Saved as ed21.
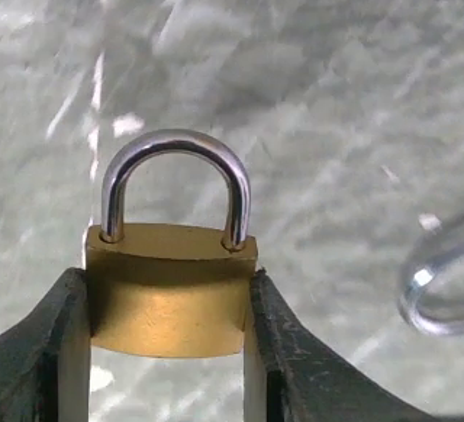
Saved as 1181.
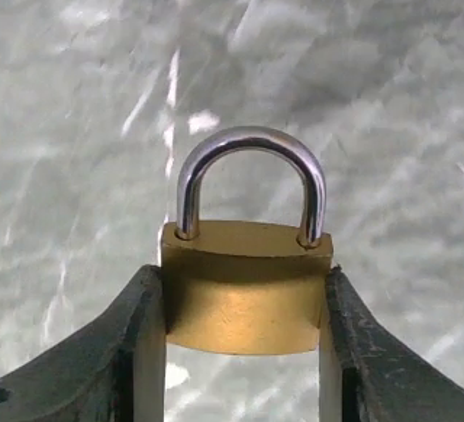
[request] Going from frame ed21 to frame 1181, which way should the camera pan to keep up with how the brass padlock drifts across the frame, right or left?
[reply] Right
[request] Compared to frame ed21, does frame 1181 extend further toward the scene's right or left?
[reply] Left
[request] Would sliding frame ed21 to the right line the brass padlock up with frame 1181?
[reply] Yes
